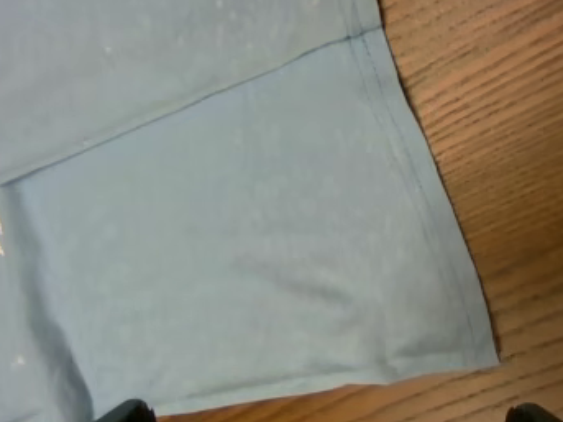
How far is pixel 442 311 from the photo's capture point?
23.5 cm

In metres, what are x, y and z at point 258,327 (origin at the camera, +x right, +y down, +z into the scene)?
(-0.011, 0.060, 0.275)

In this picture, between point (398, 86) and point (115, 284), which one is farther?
point (115, 284)

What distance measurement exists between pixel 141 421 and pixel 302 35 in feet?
0.627

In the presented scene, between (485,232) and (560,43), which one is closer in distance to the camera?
(560,43)

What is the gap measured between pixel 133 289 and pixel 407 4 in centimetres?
20.3

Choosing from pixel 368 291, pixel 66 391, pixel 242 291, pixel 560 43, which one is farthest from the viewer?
pixel 66 391

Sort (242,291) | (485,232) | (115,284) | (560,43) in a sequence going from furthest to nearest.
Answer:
1. (115,284)
2. (242,291)
3. (485,232)
4. (560,43)

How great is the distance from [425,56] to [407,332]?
0.406 feet

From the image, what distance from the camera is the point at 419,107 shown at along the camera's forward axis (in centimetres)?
22.8

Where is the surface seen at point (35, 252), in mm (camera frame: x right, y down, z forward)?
(-143, 24, 324)

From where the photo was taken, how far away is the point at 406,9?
0.223 m

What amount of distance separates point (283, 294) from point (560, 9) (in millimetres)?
174

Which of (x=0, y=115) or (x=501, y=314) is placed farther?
(x=0, y=115)

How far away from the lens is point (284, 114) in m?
0.251

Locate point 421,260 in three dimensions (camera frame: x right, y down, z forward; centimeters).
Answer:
(6.4, 2.2, 23.6)

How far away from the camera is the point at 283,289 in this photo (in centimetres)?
26.6

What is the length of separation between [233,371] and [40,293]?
0.130 metres

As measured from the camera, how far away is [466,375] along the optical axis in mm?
238

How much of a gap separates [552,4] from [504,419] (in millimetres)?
180

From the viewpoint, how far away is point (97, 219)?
30.2cm

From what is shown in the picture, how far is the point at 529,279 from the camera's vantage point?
220 mm

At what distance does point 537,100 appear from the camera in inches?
8.21
